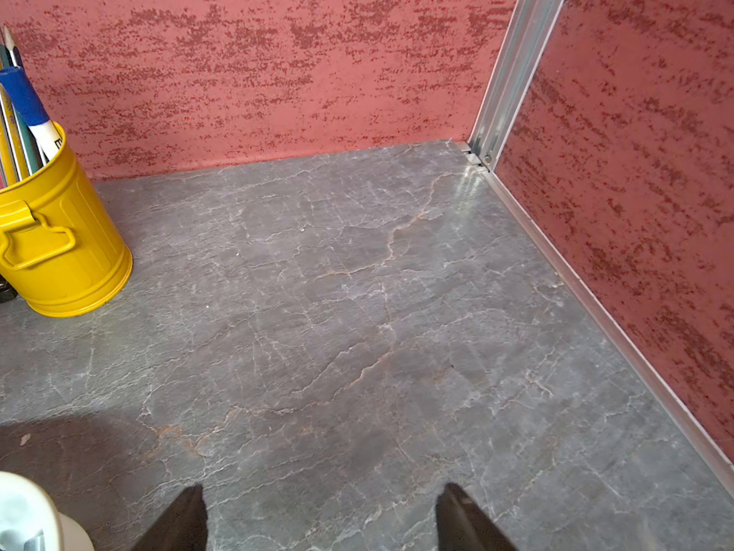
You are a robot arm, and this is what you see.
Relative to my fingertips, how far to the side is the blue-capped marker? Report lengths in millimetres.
200 left
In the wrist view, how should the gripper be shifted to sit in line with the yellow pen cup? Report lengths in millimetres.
188 left, then 25 up
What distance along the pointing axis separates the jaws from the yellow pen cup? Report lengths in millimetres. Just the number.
171
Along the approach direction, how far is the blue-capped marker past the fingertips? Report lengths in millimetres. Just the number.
201
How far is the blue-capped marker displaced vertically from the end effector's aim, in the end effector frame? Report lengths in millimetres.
111 up
